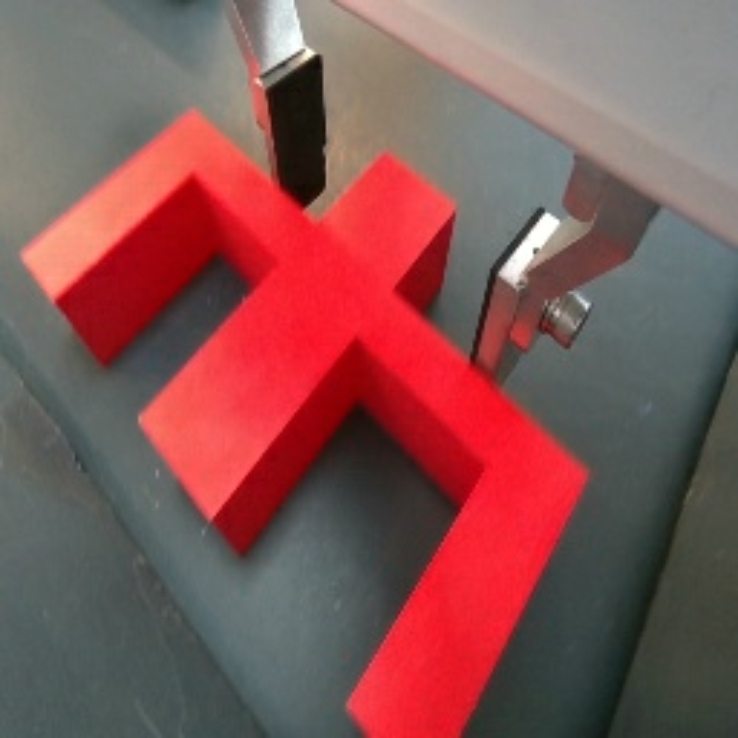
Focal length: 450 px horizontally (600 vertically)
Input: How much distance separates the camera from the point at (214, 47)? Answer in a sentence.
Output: The depth of the point at (214, 47) is 22.5 cm.
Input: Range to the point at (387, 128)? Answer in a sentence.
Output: From where the picture was taken, the point at (387, 128) is about 20.0 cm away.
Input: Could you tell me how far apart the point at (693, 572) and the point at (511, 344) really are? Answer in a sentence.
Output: The direct distance between the point at (693, 572) and the point at (511, 344) works out to 6.5 cm.
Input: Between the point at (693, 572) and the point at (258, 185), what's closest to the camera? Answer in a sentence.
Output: Looking at the point at (693, 572) and the point at (258, 185), the camera sits closer to the point at (693, 572).
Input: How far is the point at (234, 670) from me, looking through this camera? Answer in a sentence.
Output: From where the picture was taken, the point at (234, 670) is about 12.0 cm away.
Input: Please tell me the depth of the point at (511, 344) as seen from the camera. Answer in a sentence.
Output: By my estimate, the point at (511, 344) is 11.8 cm from the camera.
